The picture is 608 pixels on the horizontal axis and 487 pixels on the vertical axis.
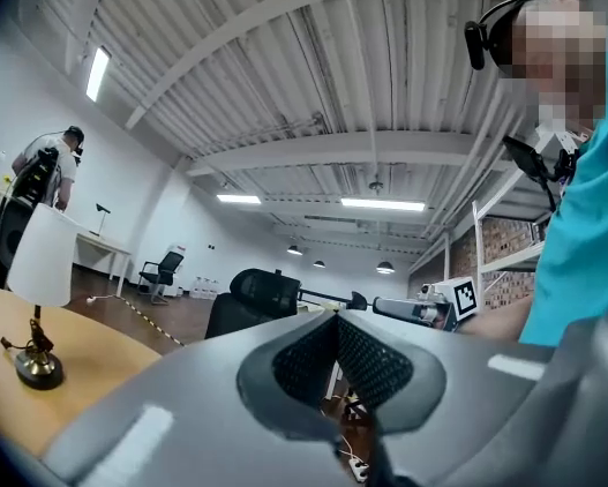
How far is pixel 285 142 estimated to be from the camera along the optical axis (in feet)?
8.910

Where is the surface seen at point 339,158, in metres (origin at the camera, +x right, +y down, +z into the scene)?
(0.525, -1.301, 2.434)

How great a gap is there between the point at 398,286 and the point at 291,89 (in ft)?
18.662

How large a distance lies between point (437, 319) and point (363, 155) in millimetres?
2521

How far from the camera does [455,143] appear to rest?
160.1cm

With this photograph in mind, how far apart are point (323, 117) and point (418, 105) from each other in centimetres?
134.7

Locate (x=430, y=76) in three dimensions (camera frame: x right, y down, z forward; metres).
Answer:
(1.358, -1.873, 1.110)

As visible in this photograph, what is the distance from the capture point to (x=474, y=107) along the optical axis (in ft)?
3.790

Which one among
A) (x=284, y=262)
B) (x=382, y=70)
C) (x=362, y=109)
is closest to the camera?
(x=382, y=70)

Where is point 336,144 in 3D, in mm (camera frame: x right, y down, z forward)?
(454, -1481, 2332)

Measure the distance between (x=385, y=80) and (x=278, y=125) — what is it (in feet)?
5.788

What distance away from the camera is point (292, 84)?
1.793 meters

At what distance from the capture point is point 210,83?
1885 millimetres

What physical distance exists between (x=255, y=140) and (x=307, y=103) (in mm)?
1317

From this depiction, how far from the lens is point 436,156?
1.747m

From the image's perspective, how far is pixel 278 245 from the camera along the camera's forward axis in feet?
19.910

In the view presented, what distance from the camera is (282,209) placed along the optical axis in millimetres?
4817

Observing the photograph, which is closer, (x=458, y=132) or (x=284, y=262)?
(x=458, y=132)

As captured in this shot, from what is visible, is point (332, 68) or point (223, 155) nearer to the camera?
point (332, 68)

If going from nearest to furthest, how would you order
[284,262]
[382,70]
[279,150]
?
[382,70] → [279,150] → [284,262]

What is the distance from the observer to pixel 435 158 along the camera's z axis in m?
1.787

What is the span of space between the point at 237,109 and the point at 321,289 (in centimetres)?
505.1

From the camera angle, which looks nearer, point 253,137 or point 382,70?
point 382,70
